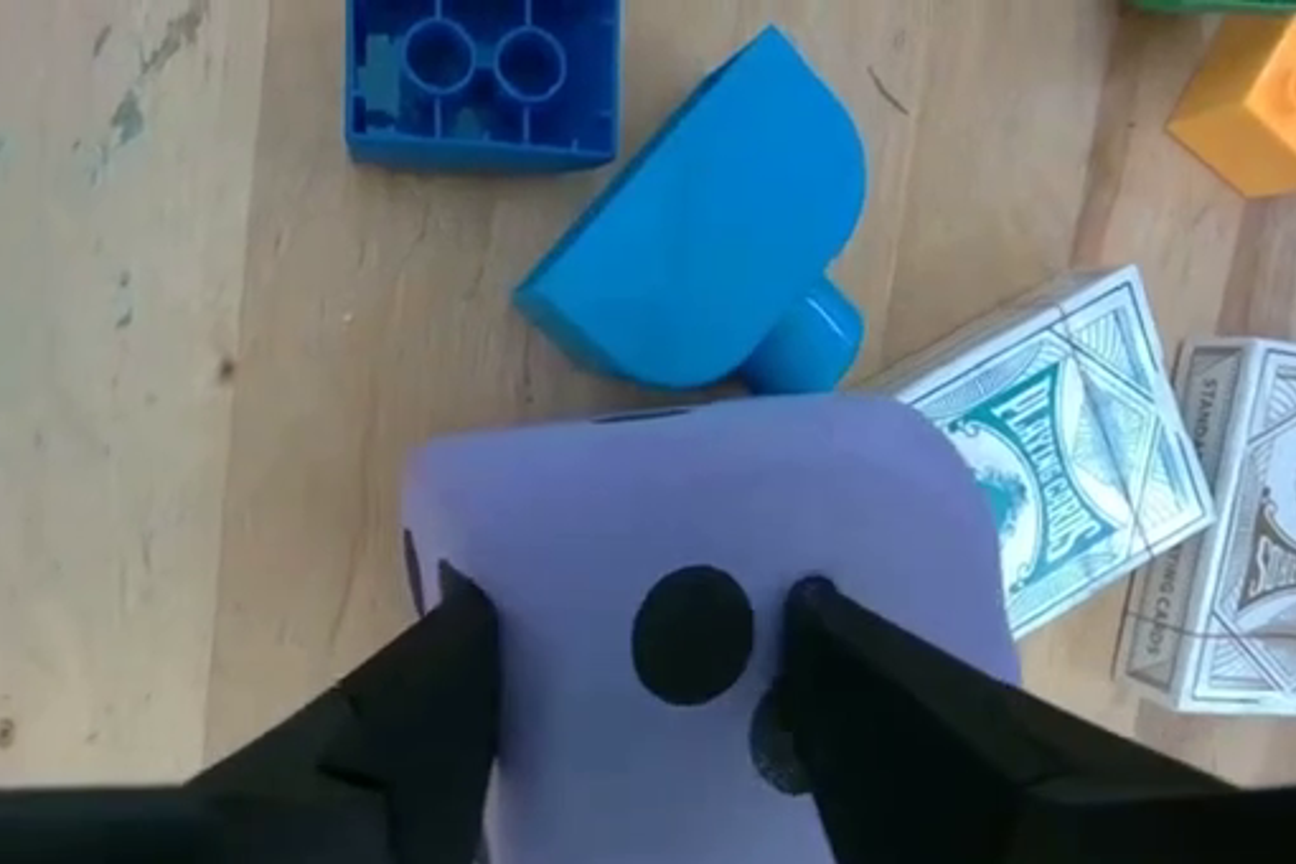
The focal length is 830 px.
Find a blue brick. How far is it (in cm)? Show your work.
Position in the image: (484, 92)
Edge pixels: (346, 86), (616, 86)
Size in the image = 616 - 346 = 270 px
Physical size: about 4.3 cm
Distance = focal length * physical size / size in the image = 830 * 4.3 / 270 = 13.2 cm
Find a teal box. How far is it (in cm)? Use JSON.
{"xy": [1043, 390], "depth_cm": 15.9}
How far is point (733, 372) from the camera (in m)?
0.15
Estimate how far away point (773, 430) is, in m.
0.10
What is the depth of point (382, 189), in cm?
13.9
